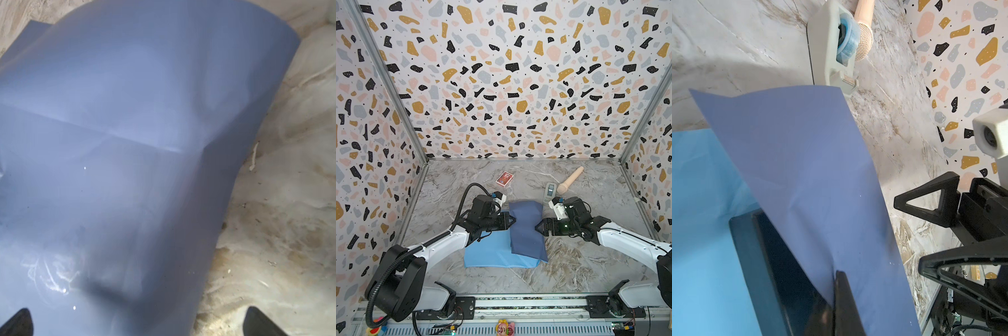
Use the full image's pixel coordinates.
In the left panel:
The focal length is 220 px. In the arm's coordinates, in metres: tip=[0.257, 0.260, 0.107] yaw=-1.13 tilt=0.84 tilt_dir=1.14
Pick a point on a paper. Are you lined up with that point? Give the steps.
Paper: pixel (100, 202)
Going straight down, the gripper lands at: (205, 278)
Error right in the picture ≈ -0.019 m
Error up in the picture ≈ 0.048 m
Picture right, in the arm's axes = (cos(yaw), sin(yaw)) = (cos(-1.13), sin(-1.13)) = (0.427, -0.904)
Picture up, in the arm's axes = (-sin(yaw), cos(yaw)) = (0.904, 0.427)
Move = error right × picture right + error up × picture up = -0.019 × (0.427, -0.904) + 0.048 × (0.904, 0.427) = (0.035, 0.038) m
Target = tip + move = (0.257, 0.260) + (0.035, 0.038) = (0.292, 0.298) m
Distance to move = √(0.035² + 0.038²) = 0.052 m
Lined up (within 0.02 m)? 0.052 ≥ 0.02, so no
